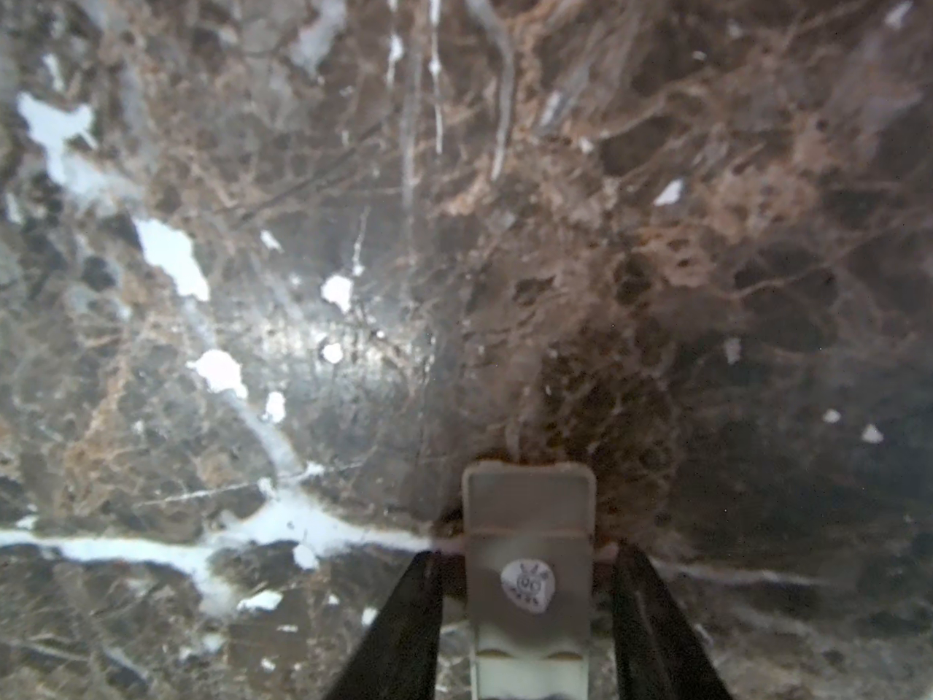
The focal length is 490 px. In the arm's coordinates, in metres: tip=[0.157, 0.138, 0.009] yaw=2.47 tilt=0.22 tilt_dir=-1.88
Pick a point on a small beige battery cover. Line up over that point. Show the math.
Small beige battery cover: at (531, 506)
Spot straight below the gripper: (517, 577)
Gap right in the image: about 0.003 m
Gap up in the image: about 0.016 m
Image right, in the arm's axes = (cos(yaw), sin(yaw)) = (cos(2.47), sin(2.47)) = (-0.783, 0.622)
Image up, in the arm's axes = (-sin(yaw), cos(yaw)) = (-0.622, -0.783)
Move = gap right * image right + gap up * image up = 0.003 * (-0.783, 0.622) + 0.016 * (-0.622, -0.783) = (-0.012, -0.011) m
New position = tip + move = (0.157, 0.138) + (-0.012, -0.011) = (0.145, 0.127) m
Distance to move = sqrt((-0.012)^2 + (-0.011)^2) = 0.016 m
Lined up before moving (within 0.02 m)? 0.016 < 0.02, so yes
